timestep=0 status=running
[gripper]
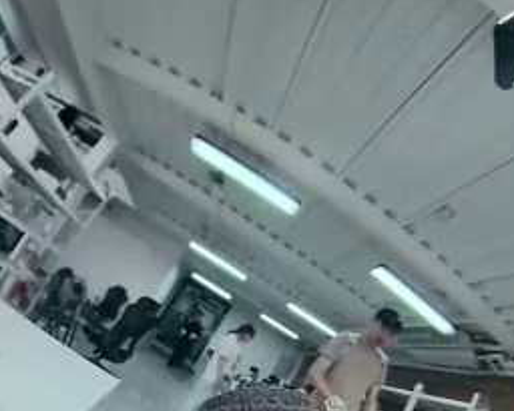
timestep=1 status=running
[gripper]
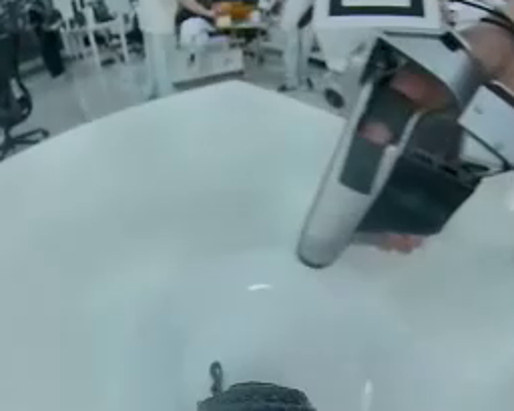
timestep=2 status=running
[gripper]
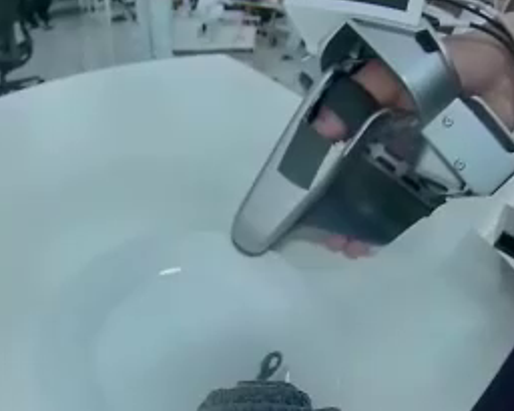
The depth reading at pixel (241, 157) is 1.1 ft.
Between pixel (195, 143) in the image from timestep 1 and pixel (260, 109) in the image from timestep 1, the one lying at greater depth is pixel (260, 109) in the image from timestep 1.
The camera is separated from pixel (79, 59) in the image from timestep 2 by 11.3 ft.
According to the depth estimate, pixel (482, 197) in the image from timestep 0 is 7.3 ft from the camera.
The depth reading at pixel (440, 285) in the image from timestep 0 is 9.9 ft.
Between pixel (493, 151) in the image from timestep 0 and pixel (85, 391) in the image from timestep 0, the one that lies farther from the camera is pixel (493, 151) in the image from timestep 0.
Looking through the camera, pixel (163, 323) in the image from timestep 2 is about 0.5 ft away.
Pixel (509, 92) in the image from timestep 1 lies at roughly 0.5 ft from the camera.
